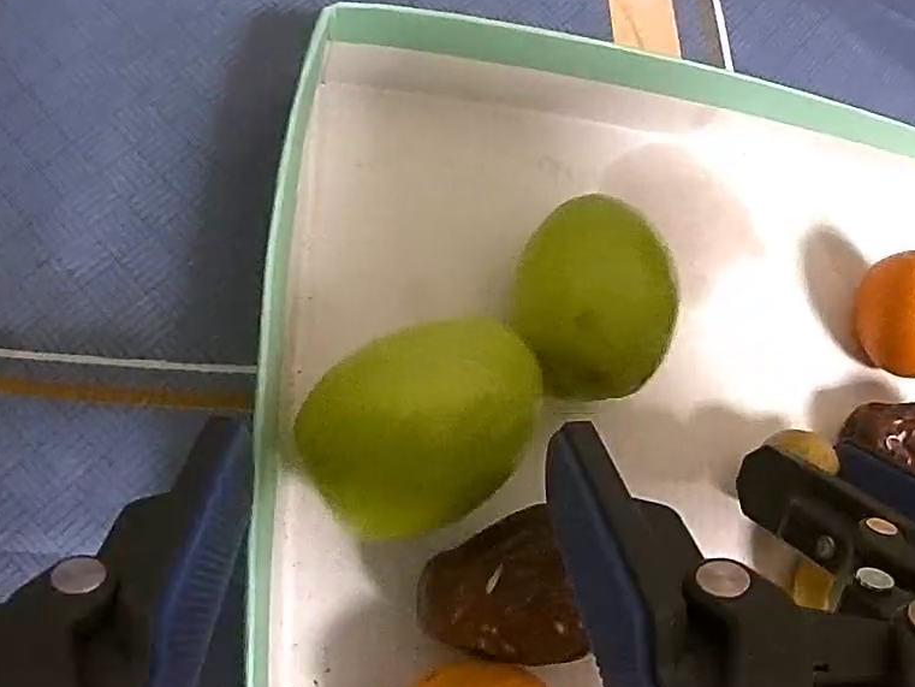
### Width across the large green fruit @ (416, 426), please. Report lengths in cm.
Approx. 4.8 cm

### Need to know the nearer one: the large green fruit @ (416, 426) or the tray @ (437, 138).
The large green fruit

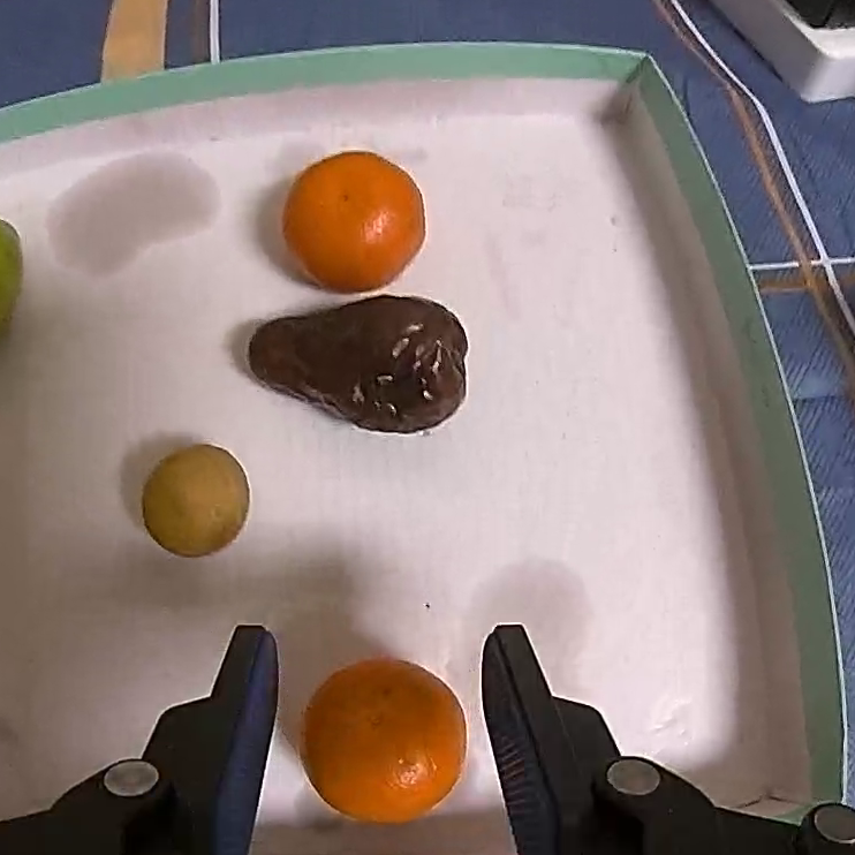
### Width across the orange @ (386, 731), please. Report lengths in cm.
Approx. 3.4 cm

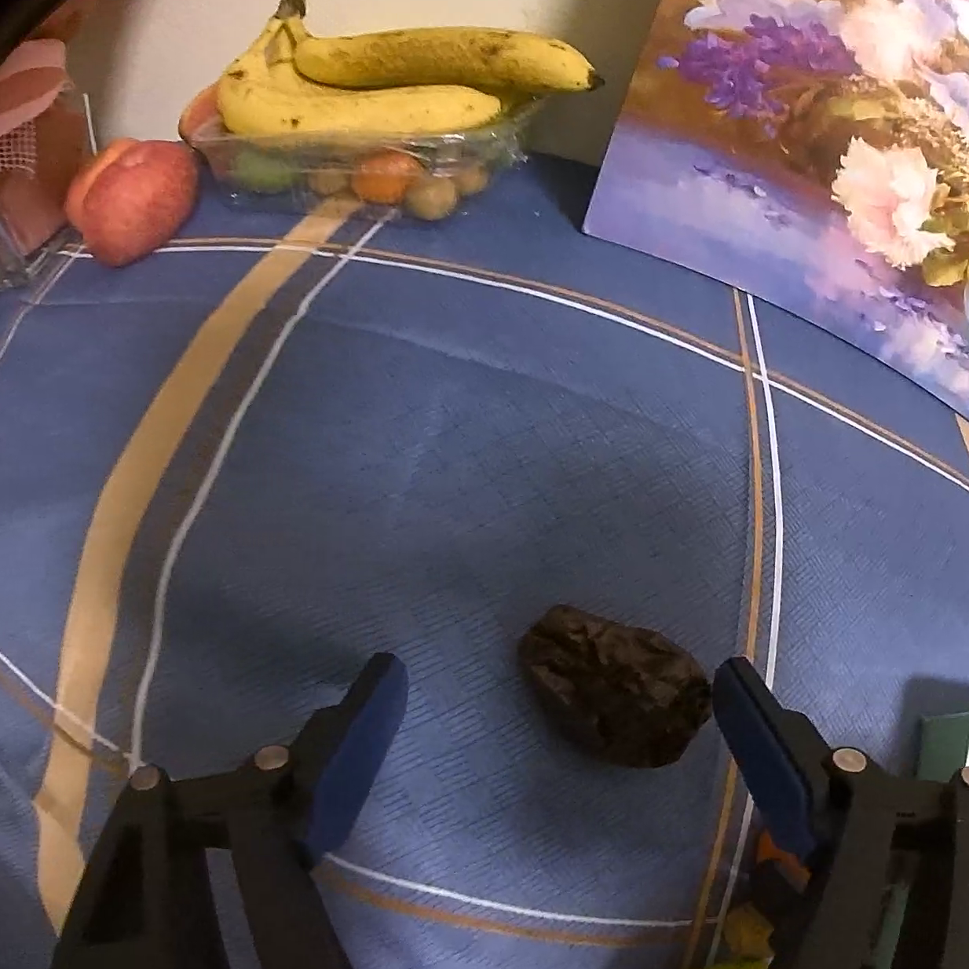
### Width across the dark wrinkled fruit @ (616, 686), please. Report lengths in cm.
Approx. 3.7 cm

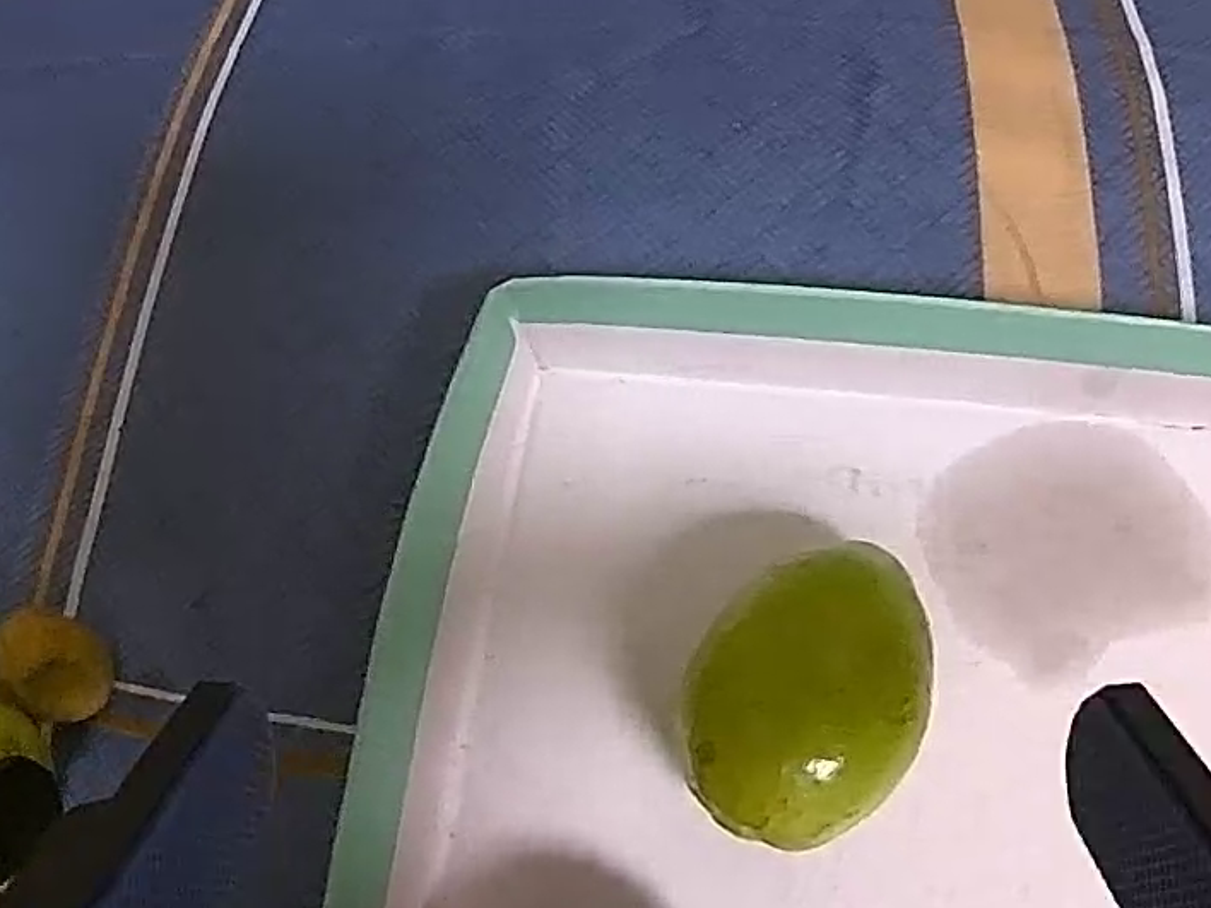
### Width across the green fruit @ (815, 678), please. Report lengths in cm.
Approx. 3.8 cm

